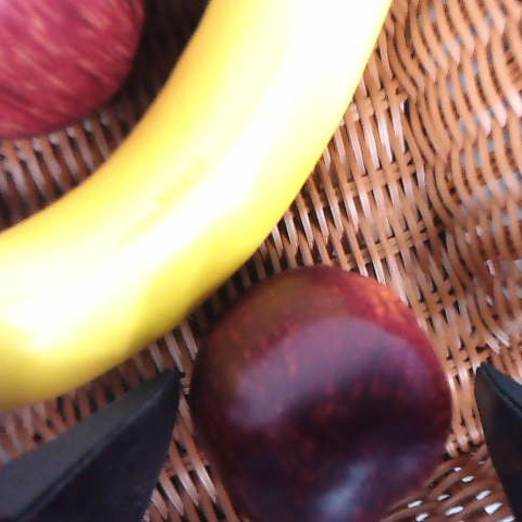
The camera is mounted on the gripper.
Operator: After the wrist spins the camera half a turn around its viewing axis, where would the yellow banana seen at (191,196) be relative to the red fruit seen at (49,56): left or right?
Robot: left
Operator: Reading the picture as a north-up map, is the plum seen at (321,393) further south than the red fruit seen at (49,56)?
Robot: yes
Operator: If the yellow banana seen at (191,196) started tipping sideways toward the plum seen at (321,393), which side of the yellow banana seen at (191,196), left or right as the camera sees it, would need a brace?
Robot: right
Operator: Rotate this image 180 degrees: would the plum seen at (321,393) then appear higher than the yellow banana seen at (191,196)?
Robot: yes
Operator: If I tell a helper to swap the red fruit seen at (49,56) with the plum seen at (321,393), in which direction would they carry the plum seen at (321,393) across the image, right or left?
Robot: left
